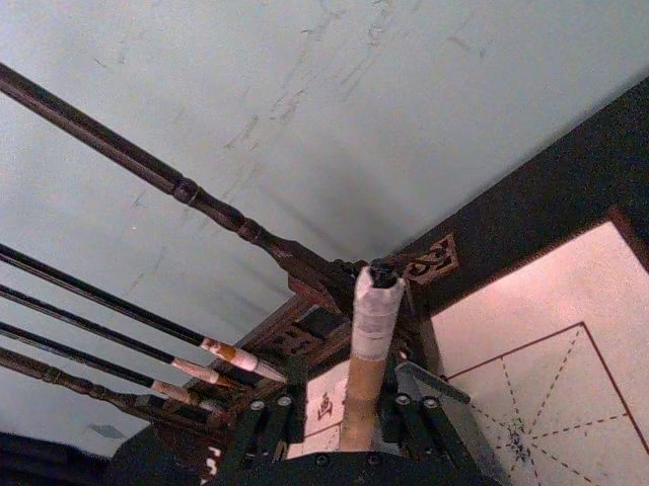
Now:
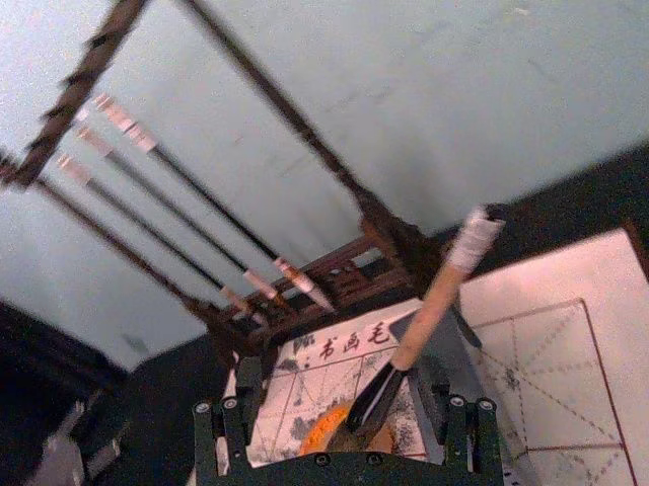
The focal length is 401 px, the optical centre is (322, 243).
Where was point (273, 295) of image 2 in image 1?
[215, 378]
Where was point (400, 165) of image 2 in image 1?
[331, 188]
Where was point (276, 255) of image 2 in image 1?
[201, 337]
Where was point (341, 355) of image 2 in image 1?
[317, 424]
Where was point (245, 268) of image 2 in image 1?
[171, 358]
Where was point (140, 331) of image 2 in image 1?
[106, 417]
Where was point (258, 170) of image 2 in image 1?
[172, 227]
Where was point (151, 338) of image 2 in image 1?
[121, 421]
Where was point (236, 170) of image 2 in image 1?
[148, 232]
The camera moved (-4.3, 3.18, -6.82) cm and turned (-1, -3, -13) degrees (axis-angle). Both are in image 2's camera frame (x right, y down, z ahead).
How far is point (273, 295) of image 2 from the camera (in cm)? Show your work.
In image 1: (215, 378)
Lens distortion: small
Corrected for the turn = (215, 378) rotated by (1, 3, 13) degrees = (211, 344)
Shift in x = 211 − 273 = -62 px
Pixels from centre = 211 − 322 = -111 px
Depth = (focal length × move right − pixels from centre × move ahead) ÷ shift = (401 × (-4.3) − (-111) × (-6.82)) ÷ (-62) = (-1724.3 − 757.02) ÷ (-62) = -2481.32 ÷ (-62) = 40.0 cm
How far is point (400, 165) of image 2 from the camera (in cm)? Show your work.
In image 1: (331, 188)
Lens distortion: small
Corrected for the turn = (331, 188) rotated by (1, 3, 13) degrees = (365, 187)
Shift in x = 365 − 400 = -35 px
Pixels from centre = 365 − 322 = 43 px
Depth = (focal length × move right − pixels from centre × move ahead) ÷ shift = (401 × (-4.3) − 43 × (-6.82)) ÷ (-35) = (-1724.3 − (-293.26)) ÷ (-35) = -1431.04 ÷ (-35) = 40.9 cm
